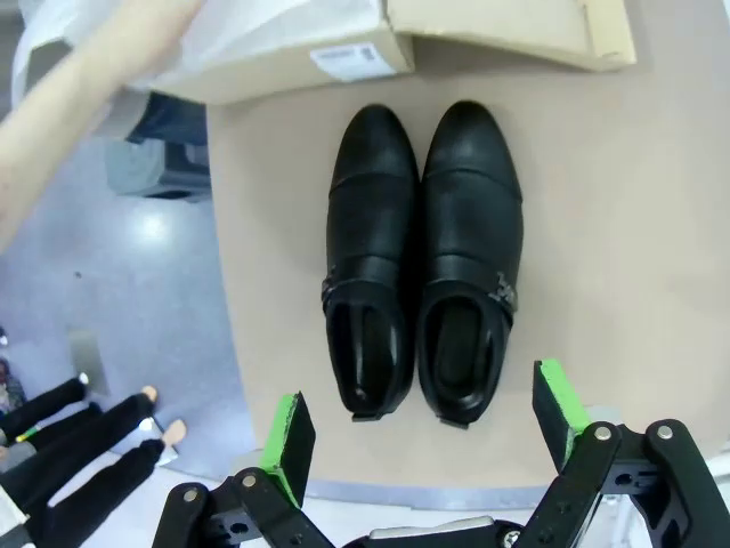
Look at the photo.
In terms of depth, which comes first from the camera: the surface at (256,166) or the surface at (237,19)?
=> The surface at (237,19).
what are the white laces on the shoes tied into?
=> nothing, the shoes have no white laces
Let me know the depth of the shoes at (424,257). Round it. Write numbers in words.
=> Thirty-three centimetres.
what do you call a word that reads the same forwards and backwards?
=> it's called a palindrome, like "level".
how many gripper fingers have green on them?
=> two
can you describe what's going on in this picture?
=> a pair of black shoes sits on a beige tabletop, with an open cardboard box just beyond them and a gripper with green-edged fingers reaching in from the bottom. someone's bare arm stretches in at the upper left. on the left you can also see a shiny floor and the legs of people in dark pants.
